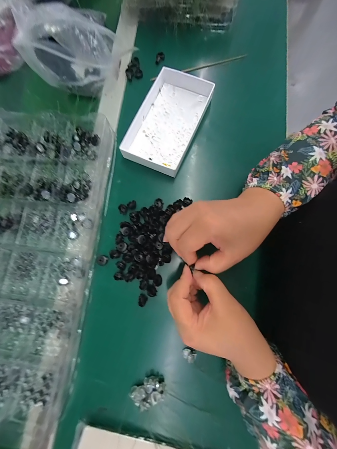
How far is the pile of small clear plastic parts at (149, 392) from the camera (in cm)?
23.0
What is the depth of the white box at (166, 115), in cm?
29.5
